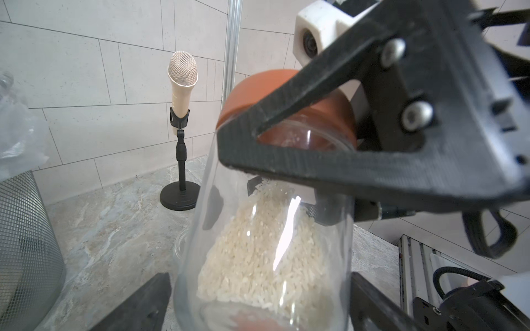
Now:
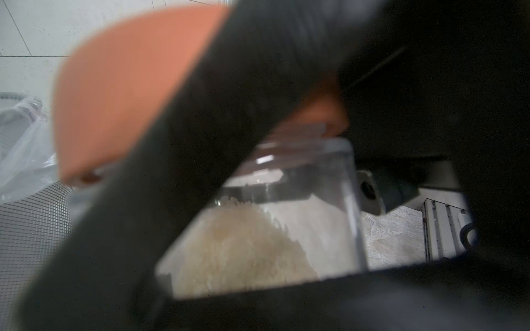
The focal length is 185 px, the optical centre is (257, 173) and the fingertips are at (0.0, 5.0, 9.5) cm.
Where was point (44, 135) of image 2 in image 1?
[7, 120]
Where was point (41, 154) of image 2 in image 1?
[2, 142]
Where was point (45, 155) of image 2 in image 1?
[6, 145]
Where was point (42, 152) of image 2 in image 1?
[3, 140]
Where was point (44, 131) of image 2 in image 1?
[8, 114]
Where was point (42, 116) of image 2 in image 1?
[10, 97]
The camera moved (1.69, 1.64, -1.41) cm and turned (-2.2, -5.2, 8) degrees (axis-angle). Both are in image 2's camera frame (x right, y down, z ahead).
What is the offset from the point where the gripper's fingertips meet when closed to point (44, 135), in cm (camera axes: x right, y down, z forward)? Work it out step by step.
Same point in image 1: (7, 120)
Lens distortion: small
Corrected for the turn = (7, 120) rotated by (2.2, 5.2, -8) degrees = (43, 149)
Disparity in y = 149 - 135 = 14 px
Pixels from centre = 149 - 173 = -24 px
Depth = (focal length * move down - pixels from centre * move ahead) / disparity = (185 * 1.64 - (-24) * (-1.41)) / 14 = (303.4 - 33.84) / 14 = 269.56 / 14 = 19.3 cm
Right of the camera = (x - centre x) * depth / focal length = (44 - 257) * 19.3 / 185 = -22.2 cm
Down from the camera = (y - centre y) * depth / focal length = (135 - 173) * 19.3 / 185 = -4.0 cm
From the fingertips = (right, down, depth) - fingertips = (-22.2, -4.0, 19.3) - (0.0, 5.0, 9.5) = (-22.2, -9.0, 9.8) cm
Between the fingers? no
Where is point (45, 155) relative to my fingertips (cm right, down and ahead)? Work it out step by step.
Same point in image 1: (6, 145)
Lens distortion: small
Corrected for the turn = (6, 145) rotated by (2.2, 5.2, -8) degrees = (46, 172)
Disparity in y = 172 - 155 = 17 px
Pixels from centre = 172 - 173 = -1 px
Depth = (focal length * move down - pixels from centre * move ahead) / disparity = (185 * 1.64 - (-1) * (-1.41)) / 17 = (303.4 - 1.41) / 17 = 301.99 / 17 = 17.8 cm
Right of the camera = (x - centre x) * depth / focal length = (45 - 257) * 17.8 / 185 = -20.4 cm
Down from the camera = (y - centre y) * depth / focal length = (155 - 173) * 17.8 / 185 = -1.7 cm
From the fingertips = (right, down, depth) - fingertips = (-20.4, -1.7, 17.8) - (0.0, 5.0, 9.5) = (-20.4, -6.7, 8.3) cm
Between the fingers? no
